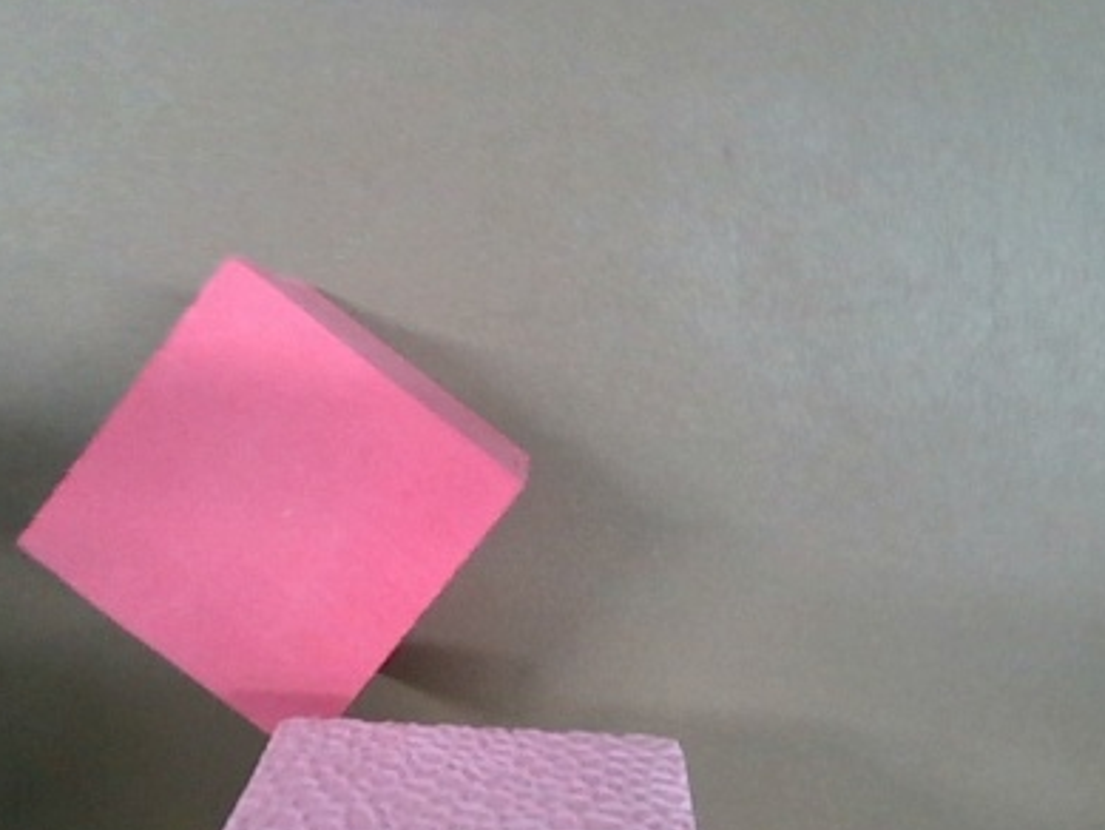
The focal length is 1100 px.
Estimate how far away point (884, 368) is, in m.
0.23
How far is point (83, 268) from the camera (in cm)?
22.9
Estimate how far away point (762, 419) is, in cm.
23.4
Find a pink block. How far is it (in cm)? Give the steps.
Pixel: (282, 493)
Endpoints: (130, 390), (419, 614)
Span in pixels = √((419 − 130)² + (614 − 390)²) = 366 px
True span ≈ 5.8 cm
Depth = focal length × true span ÷ span in pixels = 1100 × 5.8 ÷ 366 = 17.4 cm
